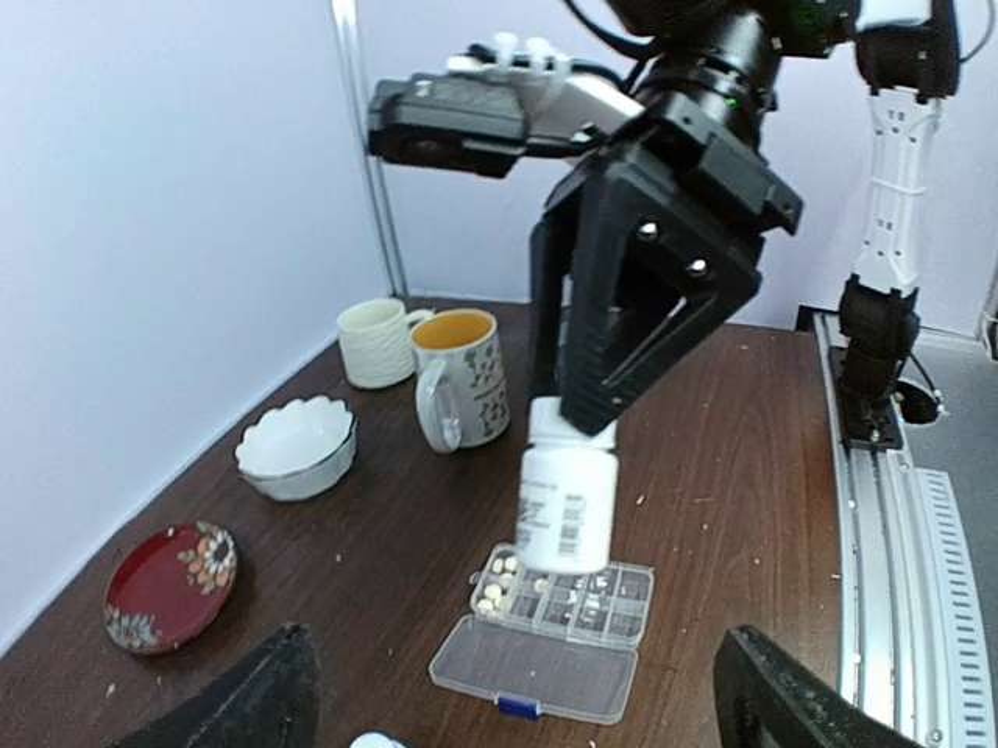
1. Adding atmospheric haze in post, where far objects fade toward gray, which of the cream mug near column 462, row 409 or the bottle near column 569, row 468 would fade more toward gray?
the cream mug
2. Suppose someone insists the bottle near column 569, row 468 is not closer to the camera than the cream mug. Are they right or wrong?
wrong
